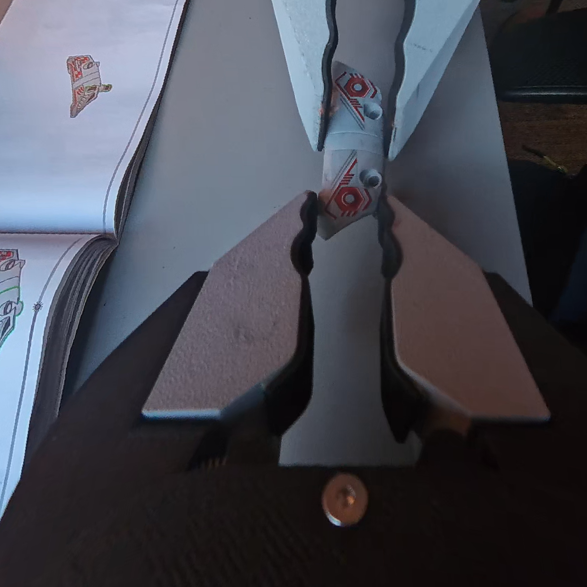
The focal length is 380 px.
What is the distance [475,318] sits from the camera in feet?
0.26

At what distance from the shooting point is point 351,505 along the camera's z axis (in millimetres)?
57

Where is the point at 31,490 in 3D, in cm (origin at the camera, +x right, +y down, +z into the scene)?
(-3.6, 2.6, 6.6)

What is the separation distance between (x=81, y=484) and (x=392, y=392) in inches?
2.02

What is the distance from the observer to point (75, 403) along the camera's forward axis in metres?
0.07

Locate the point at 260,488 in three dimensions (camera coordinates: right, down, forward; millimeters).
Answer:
(-3, 25, 57)

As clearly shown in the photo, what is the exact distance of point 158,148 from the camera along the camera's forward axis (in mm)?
209

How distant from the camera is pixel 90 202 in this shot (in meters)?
0.20

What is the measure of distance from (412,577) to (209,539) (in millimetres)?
24

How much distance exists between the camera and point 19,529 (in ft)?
0.20

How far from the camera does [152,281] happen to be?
0.625 ft

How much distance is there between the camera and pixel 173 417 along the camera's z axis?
7.1 cm

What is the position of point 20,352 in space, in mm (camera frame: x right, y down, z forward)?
(-101, 19, 170)

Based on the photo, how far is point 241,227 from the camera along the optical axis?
0.611 feet
